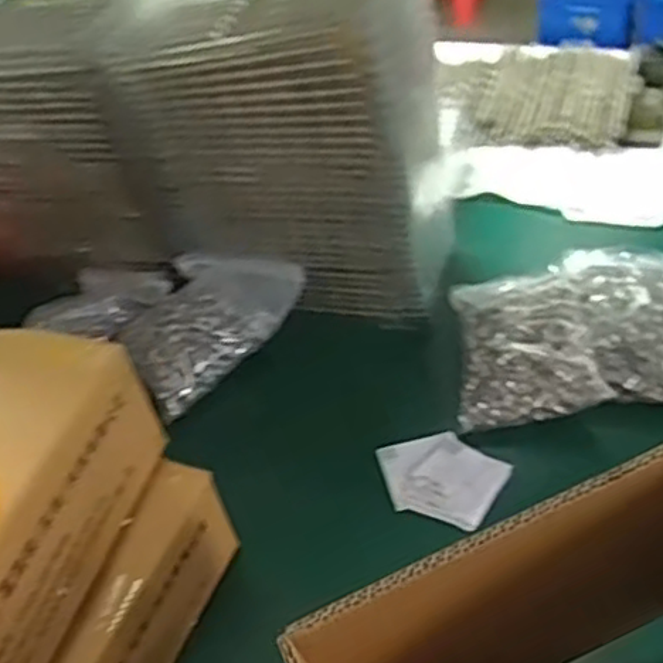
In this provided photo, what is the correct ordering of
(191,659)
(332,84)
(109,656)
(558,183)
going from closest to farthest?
(109,656) → (332,84) → (191,659) → (558,183)

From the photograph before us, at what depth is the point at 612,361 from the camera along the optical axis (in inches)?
32.53

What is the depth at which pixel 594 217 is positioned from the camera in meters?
1.12

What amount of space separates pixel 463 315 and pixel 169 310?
326 mm

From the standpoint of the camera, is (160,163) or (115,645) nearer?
(115,645)

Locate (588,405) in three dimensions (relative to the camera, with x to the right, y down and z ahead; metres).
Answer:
(0.255, 0.075, 0.786)

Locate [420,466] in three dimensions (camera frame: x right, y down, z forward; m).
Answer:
(0.087, 0.134, 0.781)

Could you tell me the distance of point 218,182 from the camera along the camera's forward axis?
0.94 metres

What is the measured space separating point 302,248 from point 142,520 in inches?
16.17

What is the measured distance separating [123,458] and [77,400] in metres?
0.07

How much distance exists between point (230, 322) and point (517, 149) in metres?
0.55

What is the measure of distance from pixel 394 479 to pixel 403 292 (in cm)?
24.2

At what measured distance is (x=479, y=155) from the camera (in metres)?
1.23

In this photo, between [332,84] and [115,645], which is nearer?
[115,645]

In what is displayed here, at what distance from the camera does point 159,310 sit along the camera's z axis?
3.063 ft

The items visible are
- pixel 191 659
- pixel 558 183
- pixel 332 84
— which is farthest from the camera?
pixel 558 183

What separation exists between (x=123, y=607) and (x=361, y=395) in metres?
0.53

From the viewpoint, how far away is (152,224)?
3.293 ft

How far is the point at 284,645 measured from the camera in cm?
33.8

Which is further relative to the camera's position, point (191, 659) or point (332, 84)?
point (191, 659)

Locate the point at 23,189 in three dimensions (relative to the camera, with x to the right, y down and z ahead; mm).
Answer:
(-353, -154, 1024)

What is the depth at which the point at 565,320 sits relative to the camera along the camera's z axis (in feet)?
2.79

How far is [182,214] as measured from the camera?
0.98m
